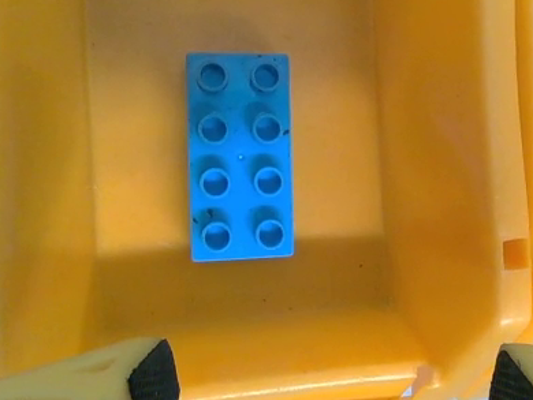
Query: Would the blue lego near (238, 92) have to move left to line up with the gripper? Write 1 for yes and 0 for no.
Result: 0
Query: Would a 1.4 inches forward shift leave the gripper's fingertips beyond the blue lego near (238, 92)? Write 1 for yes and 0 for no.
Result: 0
